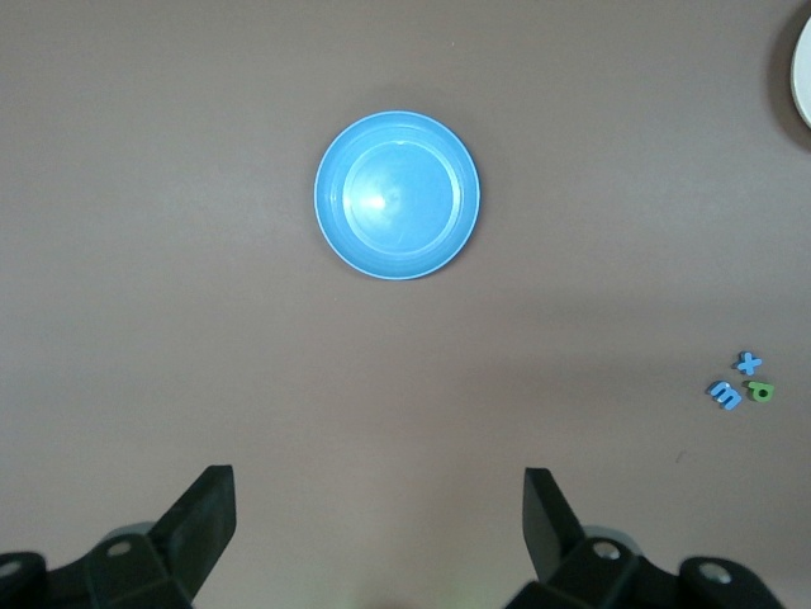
The estimated width of the blue plate is 20 cm.
The camera sees the blue plate at a depth of 61 cm.
